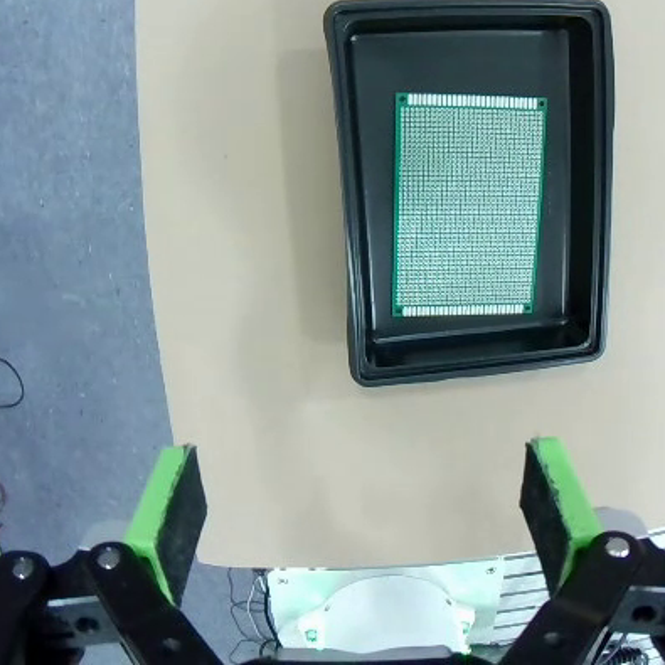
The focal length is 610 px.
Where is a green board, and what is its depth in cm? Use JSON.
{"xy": [468, 150], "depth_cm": 30.6}
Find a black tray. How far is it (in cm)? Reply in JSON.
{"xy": [487, 46], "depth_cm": 29.0}
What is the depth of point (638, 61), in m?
0.298
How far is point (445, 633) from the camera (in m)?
0.525
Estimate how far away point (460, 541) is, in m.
0.385
